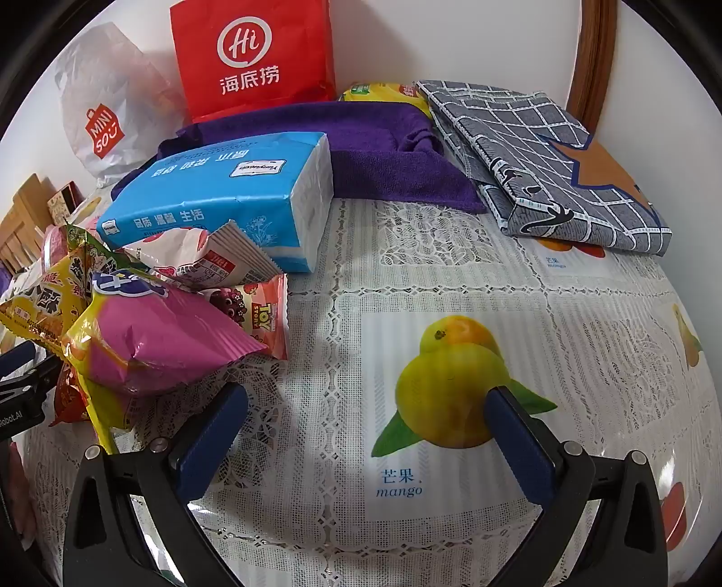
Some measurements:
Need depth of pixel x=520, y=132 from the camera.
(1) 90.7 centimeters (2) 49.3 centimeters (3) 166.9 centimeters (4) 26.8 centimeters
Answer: (4)
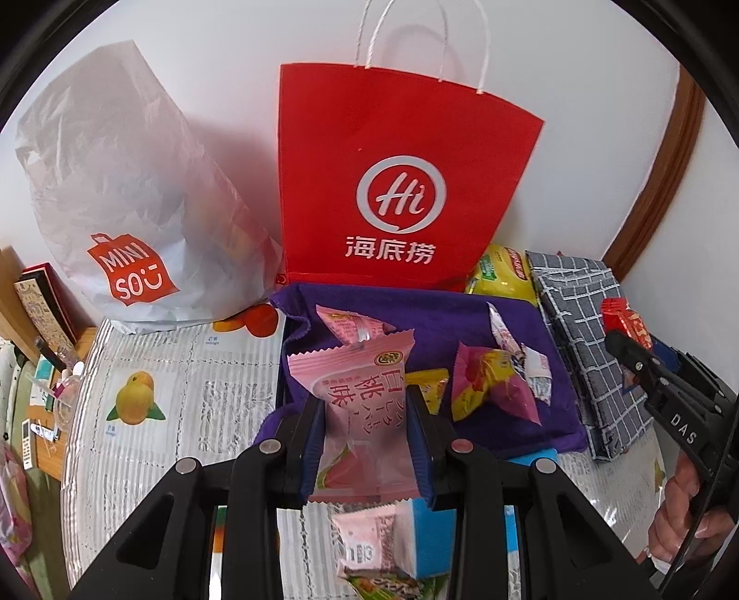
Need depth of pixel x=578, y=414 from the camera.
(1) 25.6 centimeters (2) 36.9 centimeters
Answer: (1)
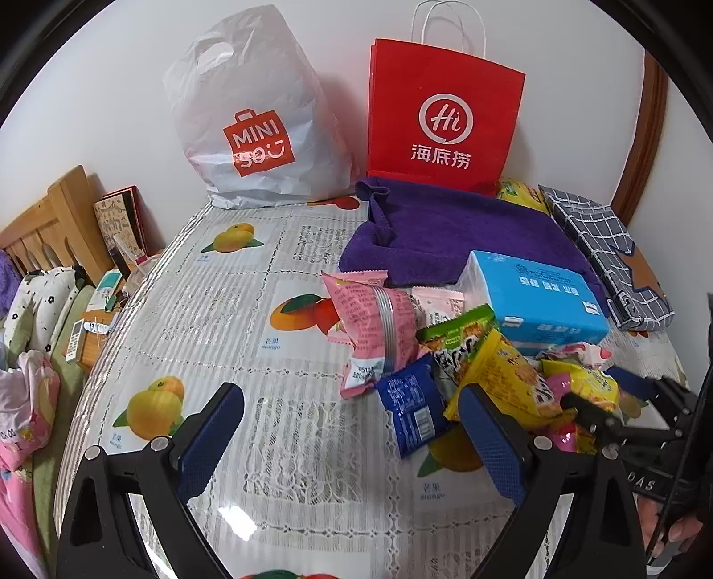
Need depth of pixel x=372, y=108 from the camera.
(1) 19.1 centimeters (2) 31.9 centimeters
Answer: (2)
